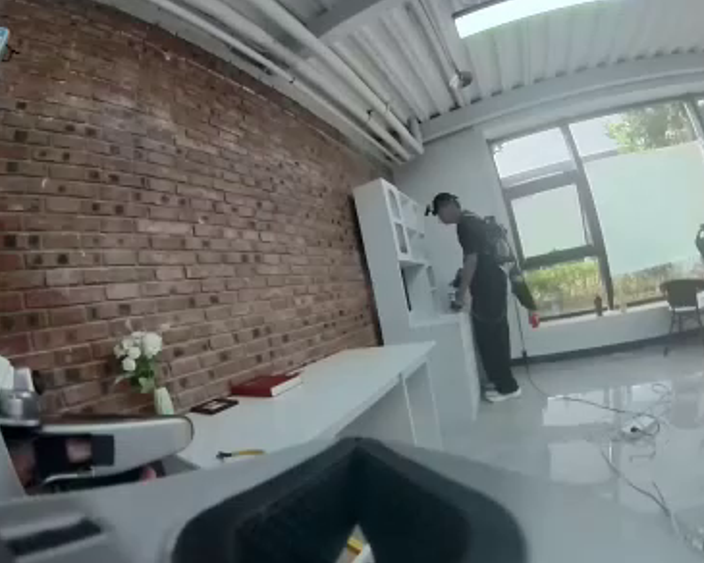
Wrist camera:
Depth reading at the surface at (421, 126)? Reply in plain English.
Roughly 10.2 feet from the viewpoint.
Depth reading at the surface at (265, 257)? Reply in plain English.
Roughly 4.7 feet from the viewpoint.
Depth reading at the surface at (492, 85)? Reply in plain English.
Roughly 8.3 feet from the viewpoint.
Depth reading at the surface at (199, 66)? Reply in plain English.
Roughly 4.1 feet from the viewpoint.
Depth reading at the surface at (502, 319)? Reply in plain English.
Roughly 6.7 feet from the viewpoint.
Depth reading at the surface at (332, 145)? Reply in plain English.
Roughly 7.4 feet from the viewpoint.
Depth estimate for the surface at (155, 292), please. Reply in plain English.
It's about 3.1 feet away.
